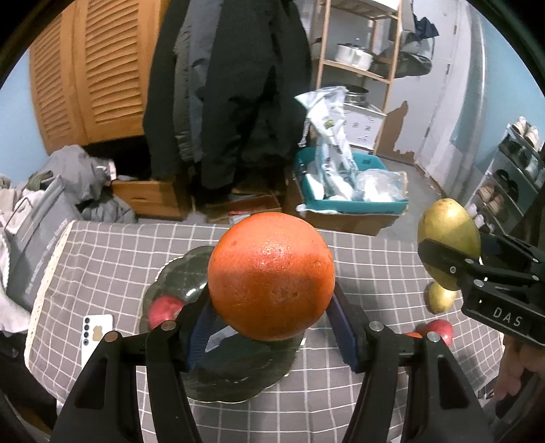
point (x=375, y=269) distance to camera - 0.387m
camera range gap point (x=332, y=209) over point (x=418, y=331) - 0.253m
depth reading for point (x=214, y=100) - 0.412m
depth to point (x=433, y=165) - 1.421m
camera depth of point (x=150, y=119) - 0.467m
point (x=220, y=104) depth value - 0.415m
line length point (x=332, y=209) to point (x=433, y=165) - 1.660m
